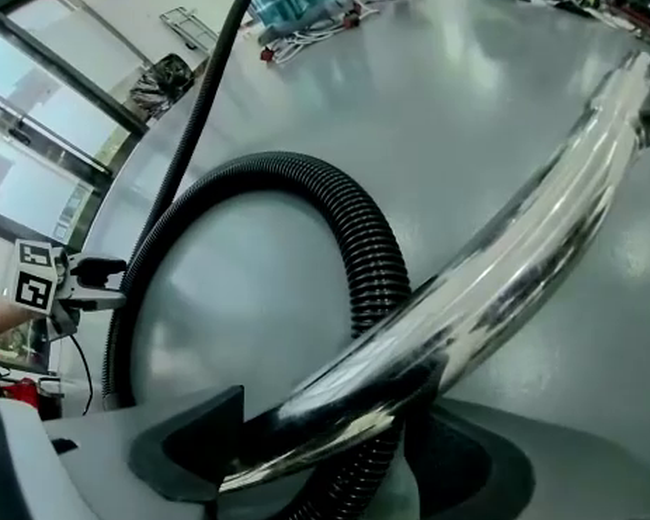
the spot at pixel <329, 156> minus the spot at pixel <454, 137> depth ... 1.9 inches.
distance from the spot at pixel <329, 156> to the spot at pixel <416, 167> ... 3.8 inches.
the spot at pixel <249, 394> depth from viewpoint ... 6.1 inches.
